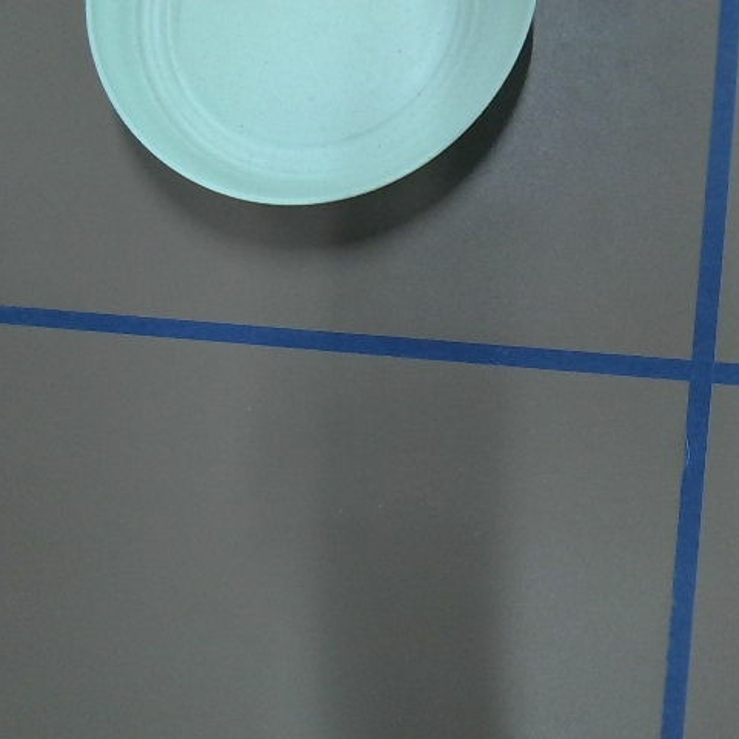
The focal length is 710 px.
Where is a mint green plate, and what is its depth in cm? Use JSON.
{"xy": [273, 100], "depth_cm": 37.3}
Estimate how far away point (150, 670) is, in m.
0.380
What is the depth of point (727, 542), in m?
0.339
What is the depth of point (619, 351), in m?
0.349
